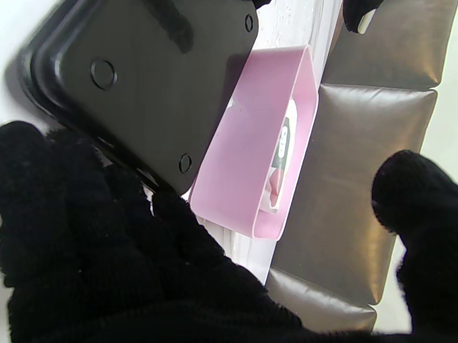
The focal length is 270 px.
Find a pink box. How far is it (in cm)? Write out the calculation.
Location: (277, 80)
Edges: (232, 229), (283, 48)
Apparent span = √((283 − 232)² + (229 − 48)²) = 188 px
True span ≈ 15.3 cm
Depth = focal length × true span ÷ apparent span = 270 × 15.3 ÷ 188 = 22.0 cm
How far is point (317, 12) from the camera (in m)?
0.433
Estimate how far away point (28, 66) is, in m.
0.080
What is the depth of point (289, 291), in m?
0.494
